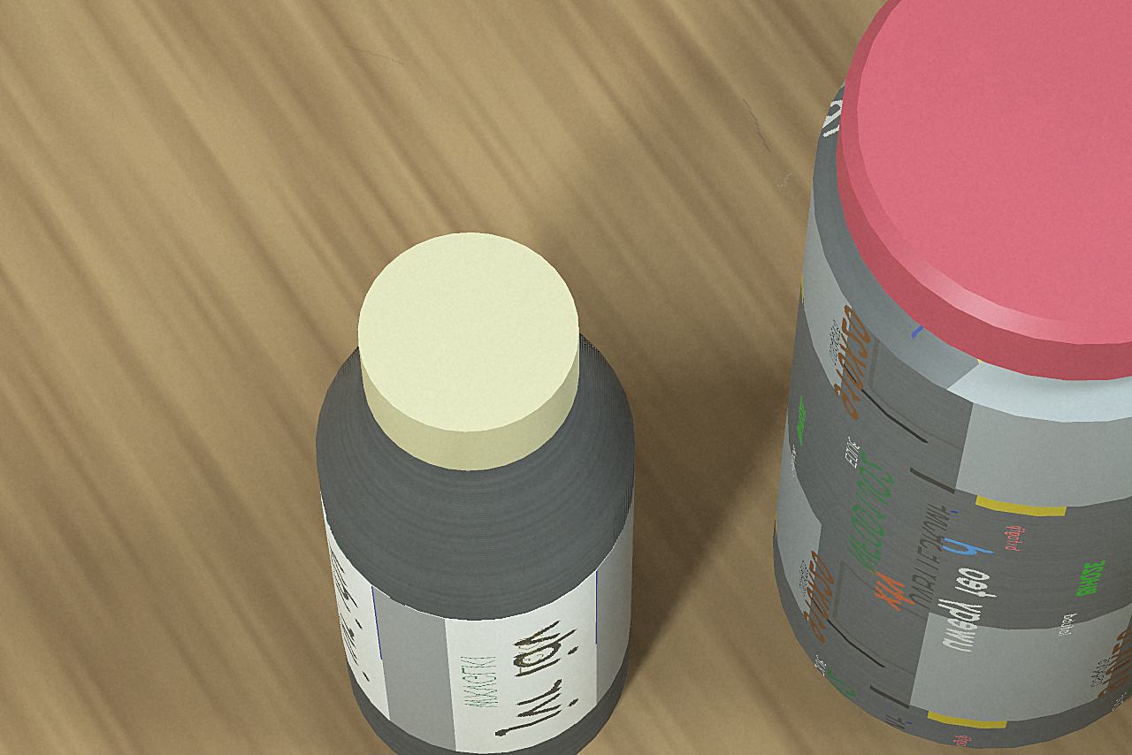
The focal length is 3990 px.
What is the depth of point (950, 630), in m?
0.594
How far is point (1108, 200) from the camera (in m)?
0.513
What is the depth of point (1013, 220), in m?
0.512
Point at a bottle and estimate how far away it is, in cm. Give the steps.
Location: (478, 507)
Edge pixels: (321, 493), (633, 493)
Span in pixels = 633 − 321 = 312 px
Actual span ≈ 4.5 cm
Depth = focal length × actual span / span in pixels = 3990 × 4.5 / 312 = 57.5 cm
